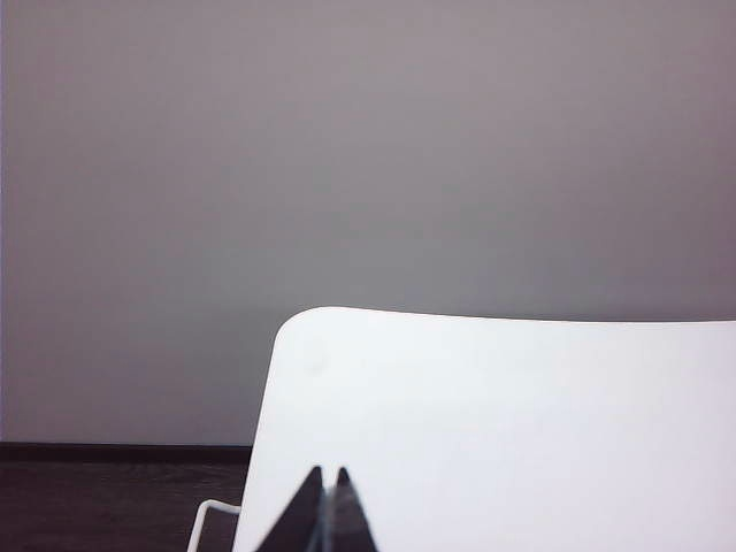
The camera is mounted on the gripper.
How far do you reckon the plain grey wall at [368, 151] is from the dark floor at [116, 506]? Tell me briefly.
Roughly 89.0 centimetres.
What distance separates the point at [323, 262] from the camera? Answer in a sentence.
The camera is 84.9 centimetres from the point at [323, 262].
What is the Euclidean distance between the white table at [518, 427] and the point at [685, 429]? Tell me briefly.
Best guess: 12.2 centimetres.
